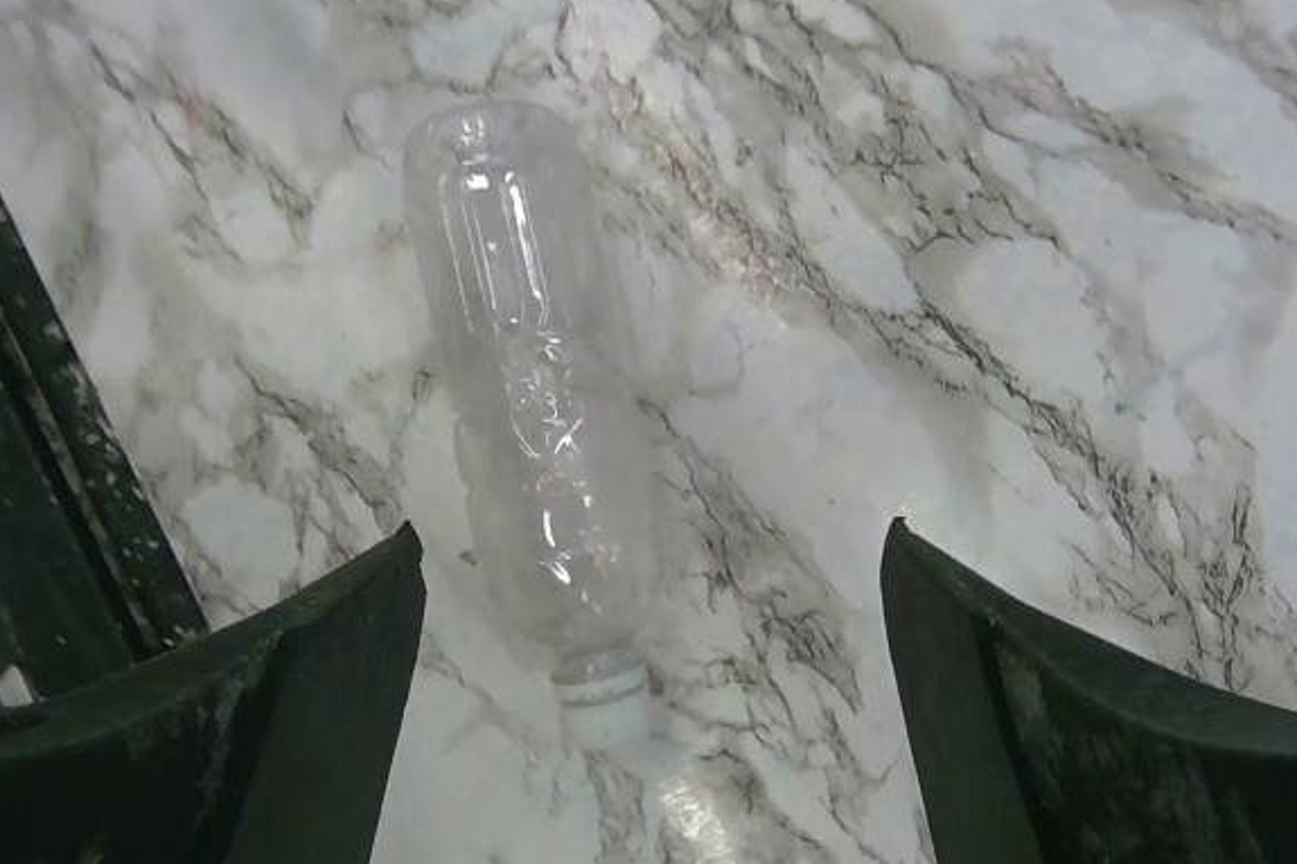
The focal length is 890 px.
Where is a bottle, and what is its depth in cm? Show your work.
Pixel: (524, 294)
Endpoints: (483, 105), (615, 743)
Size in pixels = √((615 − 483)² + (743 − 105)²) = 652 px
Actual size ≈ 24.8 cm
Depth = focal length × actual size / size in pixels = 890 × 24.8 / 652 = 33.9 cm
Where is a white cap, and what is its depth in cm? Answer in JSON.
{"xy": [603, 711], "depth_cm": 30.9}
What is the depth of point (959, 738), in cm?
10.9
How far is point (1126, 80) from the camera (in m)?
0.32
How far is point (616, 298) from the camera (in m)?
0.34
